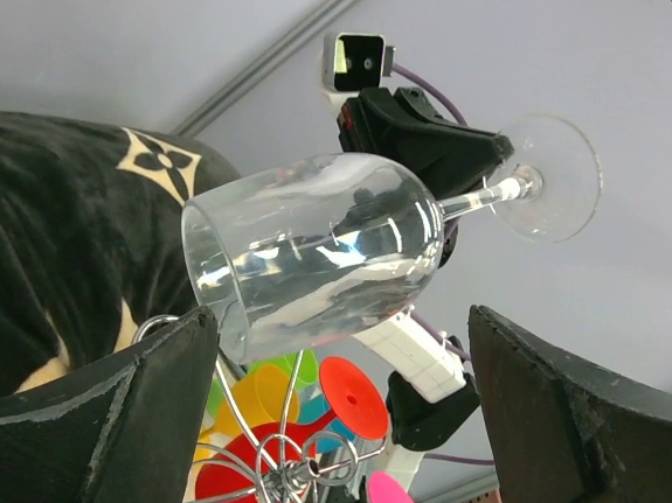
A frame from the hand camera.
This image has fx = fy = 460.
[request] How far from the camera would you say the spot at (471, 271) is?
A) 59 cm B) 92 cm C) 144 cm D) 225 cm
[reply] B
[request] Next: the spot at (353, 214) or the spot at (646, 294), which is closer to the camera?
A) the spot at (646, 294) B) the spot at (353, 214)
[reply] B
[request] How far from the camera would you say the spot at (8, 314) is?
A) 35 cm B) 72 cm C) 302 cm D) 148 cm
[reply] A
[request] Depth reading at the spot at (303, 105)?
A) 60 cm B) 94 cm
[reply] B
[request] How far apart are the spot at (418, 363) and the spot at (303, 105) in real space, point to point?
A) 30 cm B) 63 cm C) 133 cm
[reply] B
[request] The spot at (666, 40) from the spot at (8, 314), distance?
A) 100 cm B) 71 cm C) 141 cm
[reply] A
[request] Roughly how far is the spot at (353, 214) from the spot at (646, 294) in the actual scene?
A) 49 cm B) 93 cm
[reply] B
